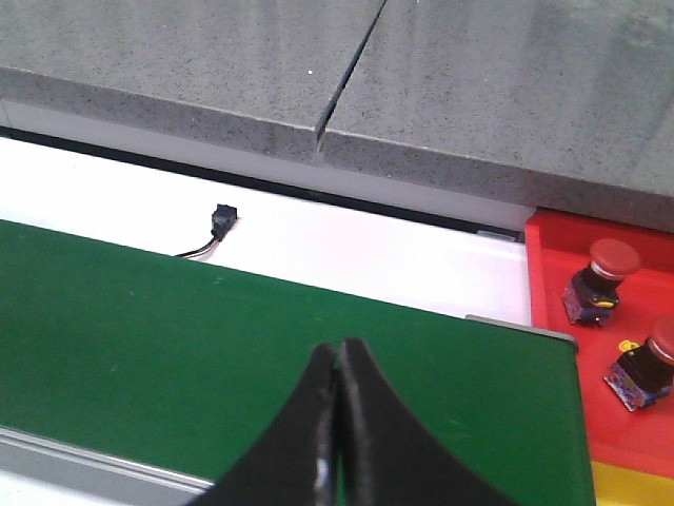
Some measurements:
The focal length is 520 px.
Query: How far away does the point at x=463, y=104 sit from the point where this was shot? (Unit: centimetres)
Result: 54.2
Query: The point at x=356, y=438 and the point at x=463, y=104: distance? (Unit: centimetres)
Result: 51.2
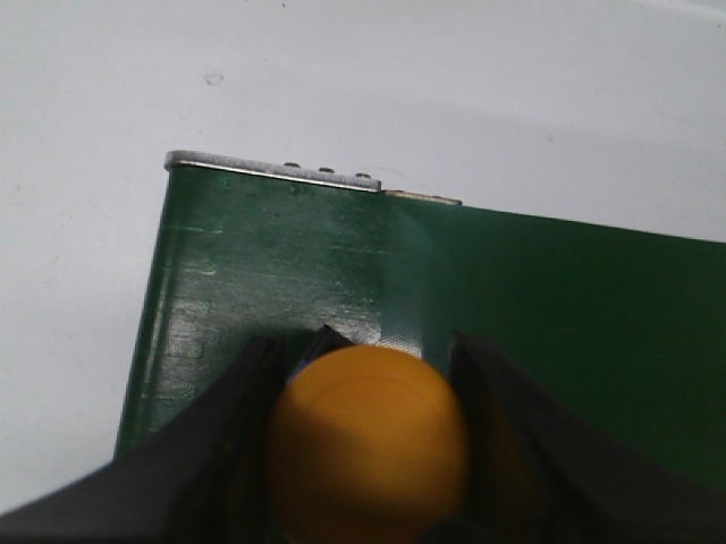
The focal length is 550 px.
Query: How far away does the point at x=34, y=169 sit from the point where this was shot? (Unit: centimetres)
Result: 26.3
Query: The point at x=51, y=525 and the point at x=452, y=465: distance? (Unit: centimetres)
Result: 6.7
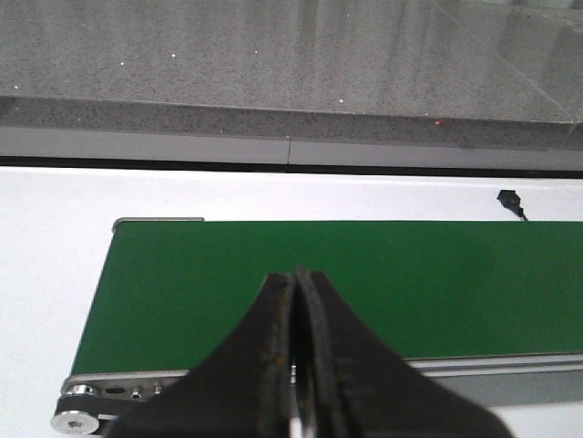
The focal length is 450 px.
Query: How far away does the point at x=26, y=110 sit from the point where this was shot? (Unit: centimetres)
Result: 53.0
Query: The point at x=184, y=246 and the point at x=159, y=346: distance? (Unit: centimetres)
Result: 9.9
